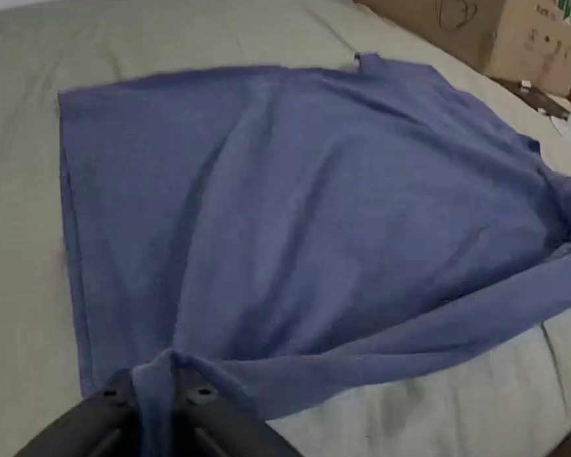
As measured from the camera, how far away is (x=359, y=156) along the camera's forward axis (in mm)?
347

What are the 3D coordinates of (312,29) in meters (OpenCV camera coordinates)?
(0.079, -0.404, 0.717)

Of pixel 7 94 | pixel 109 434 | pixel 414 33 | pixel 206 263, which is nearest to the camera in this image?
pixel 109 434

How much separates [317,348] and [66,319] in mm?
146

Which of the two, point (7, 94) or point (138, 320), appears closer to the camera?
point (138, 320)

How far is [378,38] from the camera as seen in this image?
2.573ft

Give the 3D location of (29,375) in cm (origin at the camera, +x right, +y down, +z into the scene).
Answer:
(-12.9, 8.2, 15.4)

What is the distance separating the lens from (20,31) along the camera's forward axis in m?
0.55

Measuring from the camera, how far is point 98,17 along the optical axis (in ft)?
2.08

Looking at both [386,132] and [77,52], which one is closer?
[386,132]

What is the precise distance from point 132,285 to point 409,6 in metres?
1.10

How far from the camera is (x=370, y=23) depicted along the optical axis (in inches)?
35.46

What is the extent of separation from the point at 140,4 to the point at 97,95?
554 millimetres

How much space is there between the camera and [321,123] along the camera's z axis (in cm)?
37.6

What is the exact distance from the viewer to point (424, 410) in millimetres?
192

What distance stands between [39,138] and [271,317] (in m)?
0.28

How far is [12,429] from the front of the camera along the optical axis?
132mm

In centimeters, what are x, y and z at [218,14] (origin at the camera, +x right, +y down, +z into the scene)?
(-11.6, -46.3, 71.7)

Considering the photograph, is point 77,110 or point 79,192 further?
point 77,110

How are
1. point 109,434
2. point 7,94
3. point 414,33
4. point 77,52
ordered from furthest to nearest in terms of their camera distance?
point 414,33 → point 77,52 → point 7,94 → point 109,434

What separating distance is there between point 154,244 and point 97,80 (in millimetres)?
297

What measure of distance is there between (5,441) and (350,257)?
0.24 m

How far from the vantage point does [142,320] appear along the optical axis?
7.73 inches
